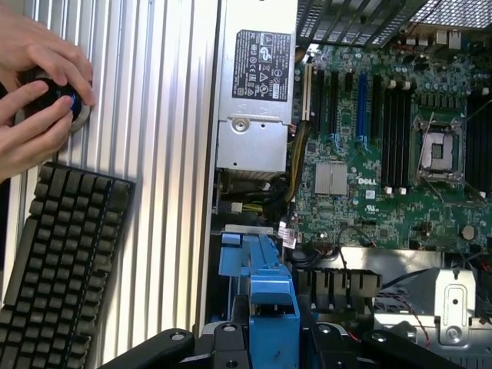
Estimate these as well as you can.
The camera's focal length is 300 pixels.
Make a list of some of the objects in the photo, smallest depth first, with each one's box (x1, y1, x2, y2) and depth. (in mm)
1. black keyboard: [0, 163, 134, 369], 385 mm
2. green computer motherboard: [294, 46, 492, 252], 421 mm

